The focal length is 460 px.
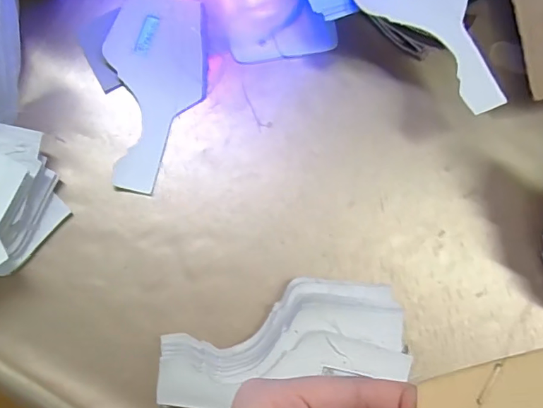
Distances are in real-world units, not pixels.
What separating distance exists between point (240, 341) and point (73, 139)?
206 mm

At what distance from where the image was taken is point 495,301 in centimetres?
37.3

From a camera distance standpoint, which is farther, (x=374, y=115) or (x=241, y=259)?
(x=374, y=115)

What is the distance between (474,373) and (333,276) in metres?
0.192

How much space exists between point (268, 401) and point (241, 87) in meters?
0.264

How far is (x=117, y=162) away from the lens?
35.8 centimetres

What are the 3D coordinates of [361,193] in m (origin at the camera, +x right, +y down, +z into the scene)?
(0.068, -0.007, 0.379)

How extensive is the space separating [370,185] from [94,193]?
0.216 m

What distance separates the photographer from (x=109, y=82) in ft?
1.204

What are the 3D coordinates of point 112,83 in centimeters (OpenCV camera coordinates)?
(-12.9, -9.7, 36.7)

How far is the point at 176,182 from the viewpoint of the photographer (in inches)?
14.17

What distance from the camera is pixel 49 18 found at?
37.1 centimetres

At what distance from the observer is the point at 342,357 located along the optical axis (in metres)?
0.325

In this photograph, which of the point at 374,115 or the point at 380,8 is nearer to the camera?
the point at 380,8

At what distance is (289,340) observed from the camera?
32.3cm

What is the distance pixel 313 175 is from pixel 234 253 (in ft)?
0.288

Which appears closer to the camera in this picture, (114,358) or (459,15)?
(114,358)

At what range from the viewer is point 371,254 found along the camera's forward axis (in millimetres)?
369

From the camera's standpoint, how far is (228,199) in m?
0.363

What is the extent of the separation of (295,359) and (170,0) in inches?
11.83

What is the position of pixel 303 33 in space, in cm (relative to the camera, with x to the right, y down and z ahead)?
(2.3, -13.6, 39.4)
